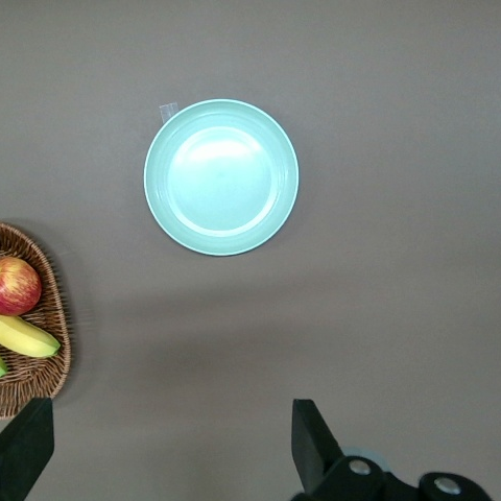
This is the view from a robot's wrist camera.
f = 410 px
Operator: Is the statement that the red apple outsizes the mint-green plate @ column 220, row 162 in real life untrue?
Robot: yes
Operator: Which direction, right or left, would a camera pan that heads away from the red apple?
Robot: right
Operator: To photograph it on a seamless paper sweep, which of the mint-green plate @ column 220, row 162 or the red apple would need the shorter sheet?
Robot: the red apple
